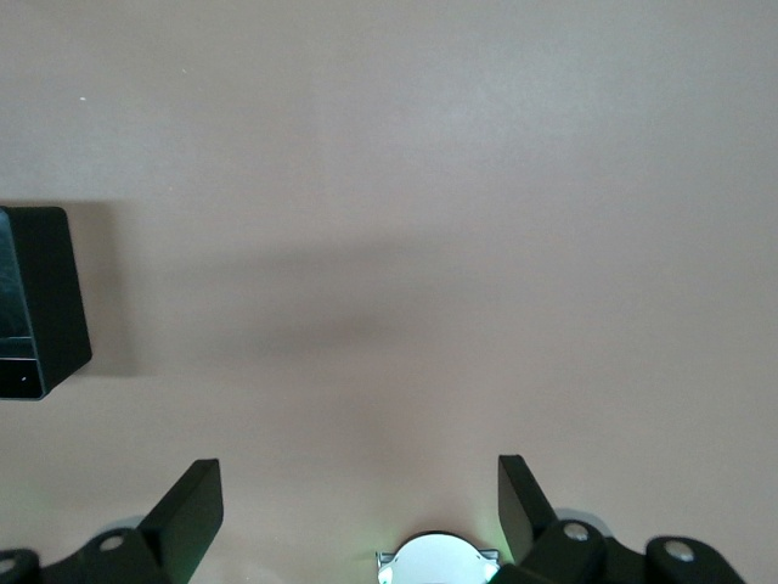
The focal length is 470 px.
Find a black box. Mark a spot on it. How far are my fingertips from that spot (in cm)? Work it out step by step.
Where the fingertips would meet: pixel (361, 465), depth ≈ 16.4 cm
Black box: pixel (44, 337), depth ≈ 56.0 cm
Ahead = object depth - fingertip depth = 56.0 - 16.4 = 39.6 cm
Right of the fingertips ≈ -40.7 cm
Down from the fingertips ≈ -0.7 cm
Straight-line distance = √(ahead² + right² + down²) = √(39.6² + (-40.7)² + (-0.7)²) = 56.8 cm
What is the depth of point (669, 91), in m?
0.53
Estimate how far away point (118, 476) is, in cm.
73.0
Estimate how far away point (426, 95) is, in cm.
55.0
